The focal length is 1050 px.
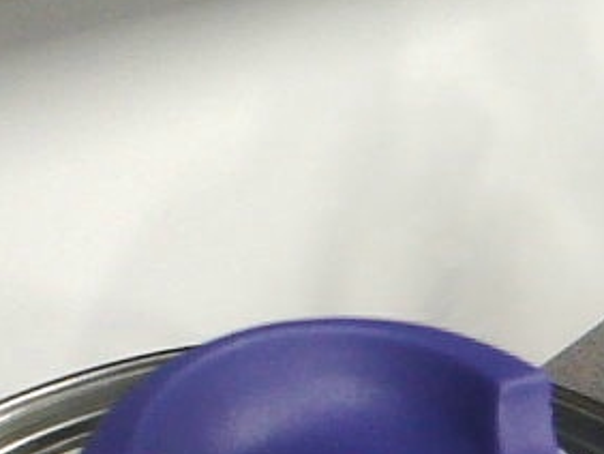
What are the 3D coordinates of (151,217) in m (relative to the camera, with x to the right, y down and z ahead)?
(-0.052, -0.003, 0.371)

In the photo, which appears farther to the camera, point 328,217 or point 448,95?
point 448,95

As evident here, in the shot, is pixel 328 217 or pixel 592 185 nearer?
pixel 328 217

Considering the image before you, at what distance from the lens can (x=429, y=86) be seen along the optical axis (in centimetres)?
46.0

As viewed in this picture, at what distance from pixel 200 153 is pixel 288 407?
10.61 inches

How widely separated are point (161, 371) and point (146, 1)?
25.1cm

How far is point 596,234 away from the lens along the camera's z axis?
1.978 feet

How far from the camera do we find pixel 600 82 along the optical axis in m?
0.559

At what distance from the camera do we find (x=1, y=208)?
0.329 meters

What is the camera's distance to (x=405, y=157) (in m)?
0.463

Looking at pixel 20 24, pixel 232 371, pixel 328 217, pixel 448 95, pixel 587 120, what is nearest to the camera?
pixel 232 371

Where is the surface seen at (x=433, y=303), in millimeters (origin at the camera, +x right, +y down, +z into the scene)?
(64, 37, 507)

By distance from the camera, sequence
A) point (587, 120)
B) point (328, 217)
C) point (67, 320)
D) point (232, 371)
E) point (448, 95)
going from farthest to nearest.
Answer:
point (587, 120), point (448, 95), point (328, 217), point (67, 320), point (232, 371)

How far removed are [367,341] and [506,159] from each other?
16.16 inches

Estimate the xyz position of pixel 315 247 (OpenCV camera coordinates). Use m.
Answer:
(0.006, 0.008, 0.436)

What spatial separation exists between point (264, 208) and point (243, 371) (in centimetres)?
29.4

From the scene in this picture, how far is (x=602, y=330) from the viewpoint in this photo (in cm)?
62.5

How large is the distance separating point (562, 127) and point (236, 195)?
0.221m

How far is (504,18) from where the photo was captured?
0.484 metres

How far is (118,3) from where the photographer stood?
0.341 m

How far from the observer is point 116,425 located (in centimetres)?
10.7

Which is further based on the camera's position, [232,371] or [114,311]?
[114,311]

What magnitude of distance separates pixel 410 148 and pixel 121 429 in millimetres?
366
